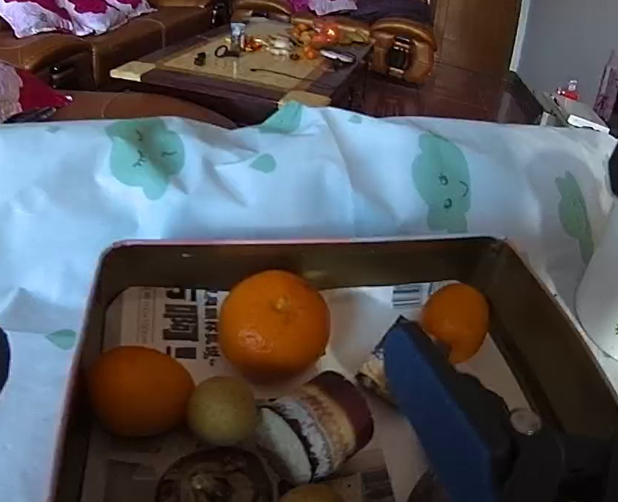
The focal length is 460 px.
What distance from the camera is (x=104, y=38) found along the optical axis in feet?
6.555

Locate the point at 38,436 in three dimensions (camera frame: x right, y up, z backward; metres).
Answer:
(-0.101, -0.078, -0.145)

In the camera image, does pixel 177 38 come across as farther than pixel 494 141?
Yes

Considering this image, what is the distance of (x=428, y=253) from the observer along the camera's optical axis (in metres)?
0.223

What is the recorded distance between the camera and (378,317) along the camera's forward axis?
0.746 ft

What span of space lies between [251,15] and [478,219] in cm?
334.1

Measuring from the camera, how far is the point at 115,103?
1.306 metres

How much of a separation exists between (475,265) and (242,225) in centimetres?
12.9

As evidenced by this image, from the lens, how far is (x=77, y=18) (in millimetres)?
1950

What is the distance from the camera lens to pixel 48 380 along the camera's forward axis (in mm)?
167

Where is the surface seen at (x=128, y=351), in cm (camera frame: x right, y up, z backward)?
(-6.3, -3.8, -15.2)

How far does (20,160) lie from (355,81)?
1.885 m

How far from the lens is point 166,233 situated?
0.687 ft

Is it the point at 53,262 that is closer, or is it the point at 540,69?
the point at 53,262

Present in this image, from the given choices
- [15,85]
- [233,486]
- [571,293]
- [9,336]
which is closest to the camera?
[233,486]

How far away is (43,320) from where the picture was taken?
18.6 cm

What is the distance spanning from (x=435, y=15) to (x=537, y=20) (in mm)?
1002

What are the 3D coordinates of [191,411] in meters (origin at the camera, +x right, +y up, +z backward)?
(-0.039, -0.058, -0.150)

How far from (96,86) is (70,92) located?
27.64 inches

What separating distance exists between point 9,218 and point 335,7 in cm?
339.5

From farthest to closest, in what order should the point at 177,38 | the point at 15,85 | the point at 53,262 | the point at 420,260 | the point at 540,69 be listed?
the point at 540,69 → the point at 177,38 → the point at 15,85 → the point at 420,260 → the point at 53,262

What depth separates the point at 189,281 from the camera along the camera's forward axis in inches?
7.92

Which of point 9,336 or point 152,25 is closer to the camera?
point 9,336
